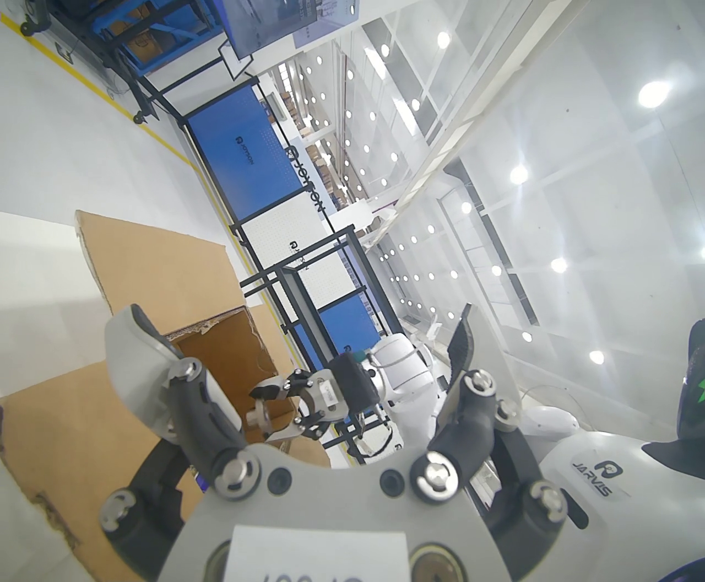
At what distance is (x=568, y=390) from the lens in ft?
15.858

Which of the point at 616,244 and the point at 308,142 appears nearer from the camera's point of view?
the point at 616,244

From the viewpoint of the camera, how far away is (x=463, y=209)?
17.886 feet

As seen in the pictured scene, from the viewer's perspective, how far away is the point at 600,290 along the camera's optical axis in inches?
159.05

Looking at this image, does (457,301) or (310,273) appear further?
(457,301)

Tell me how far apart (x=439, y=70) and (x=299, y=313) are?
202.35 inches

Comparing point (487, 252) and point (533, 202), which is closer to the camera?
point (533, 202)

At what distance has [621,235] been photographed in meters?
3.585

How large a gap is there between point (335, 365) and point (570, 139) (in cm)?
535.8

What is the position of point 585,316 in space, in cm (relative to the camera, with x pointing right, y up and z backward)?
(429.1, -35.7, -434.0)

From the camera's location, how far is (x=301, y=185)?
315.4 centimetres

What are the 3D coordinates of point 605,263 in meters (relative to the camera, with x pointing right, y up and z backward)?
(4.190, 0.511, -3.863)

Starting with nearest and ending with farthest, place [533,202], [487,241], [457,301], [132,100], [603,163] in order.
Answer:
[132,100] < [603,163] < [533,202] < [487,241] < [457,301]

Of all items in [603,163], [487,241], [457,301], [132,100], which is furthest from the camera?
[457,301]

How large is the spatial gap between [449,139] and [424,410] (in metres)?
5.209

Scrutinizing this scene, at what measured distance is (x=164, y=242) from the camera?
303mm

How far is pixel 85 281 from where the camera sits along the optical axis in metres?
0.374

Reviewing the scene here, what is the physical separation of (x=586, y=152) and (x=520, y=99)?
1.312 m

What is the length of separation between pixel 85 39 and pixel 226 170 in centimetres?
168.5

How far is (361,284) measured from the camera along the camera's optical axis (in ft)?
10.647

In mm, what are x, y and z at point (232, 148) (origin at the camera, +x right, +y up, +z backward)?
(-1281, 1807, -3173)

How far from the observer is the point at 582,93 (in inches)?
129.29

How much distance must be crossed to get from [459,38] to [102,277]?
542.3cm
